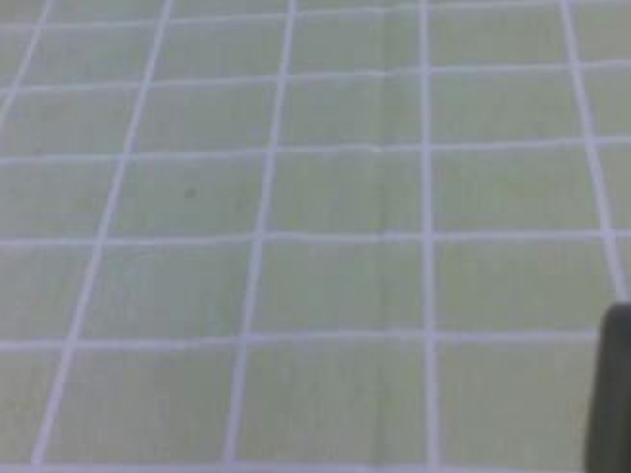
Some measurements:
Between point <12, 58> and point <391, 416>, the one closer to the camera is point <391, 416>.
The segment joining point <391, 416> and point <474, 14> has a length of 17.8 cm.
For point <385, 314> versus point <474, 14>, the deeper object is point <474, 14>.
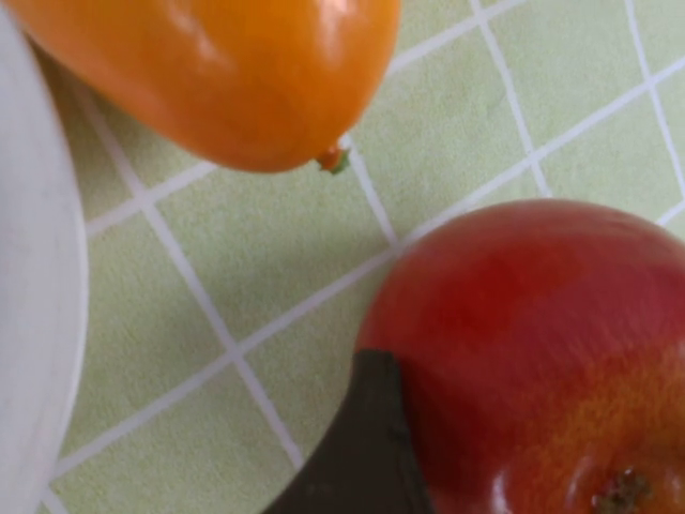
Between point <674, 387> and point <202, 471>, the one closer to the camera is point <674, 387>.
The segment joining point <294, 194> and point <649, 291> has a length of 7.9 cm.
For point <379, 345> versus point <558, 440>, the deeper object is point <379, 345>.
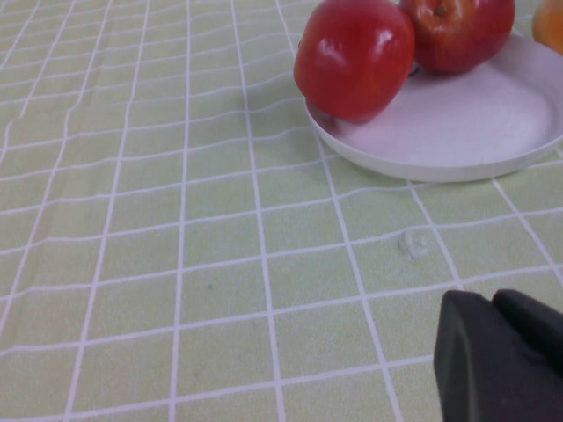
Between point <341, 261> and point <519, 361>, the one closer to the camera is point <519, 361>.
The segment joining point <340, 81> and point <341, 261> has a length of 12.4 cm.
